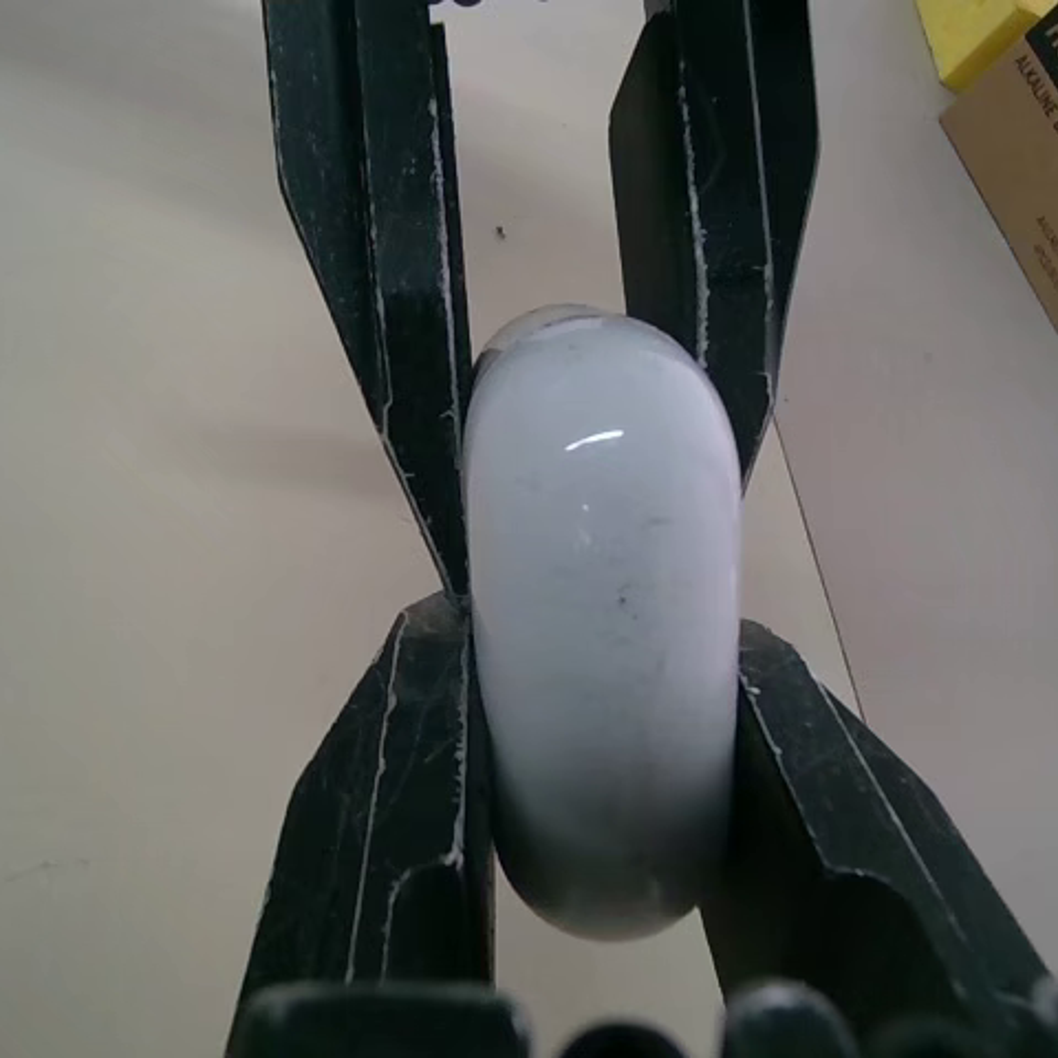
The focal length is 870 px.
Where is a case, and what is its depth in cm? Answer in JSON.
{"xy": [605, 629], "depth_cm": 6.3}
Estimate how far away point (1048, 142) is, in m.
0.371
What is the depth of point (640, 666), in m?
0.063
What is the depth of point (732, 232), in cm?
8.6
